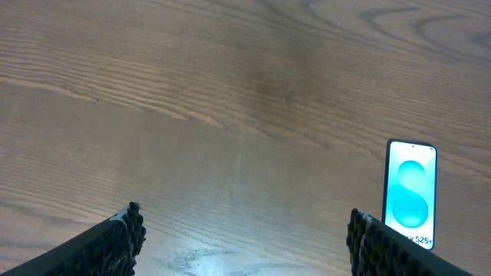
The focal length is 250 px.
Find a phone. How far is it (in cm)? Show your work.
Pixel: (410, 186)
Edges: (383, 193), (435, 195)
Span in the image = √((435 - 383)² + (195 - 193)²) = 52 px
Real span ≈ 7.8 cm
Depth = focal length · real span / span in the image = 250 · 7.8 / 52 = 37.5 cm
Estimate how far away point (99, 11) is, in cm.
44.1
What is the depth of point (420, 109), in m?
0.408
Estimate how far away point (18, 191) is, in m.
0.385
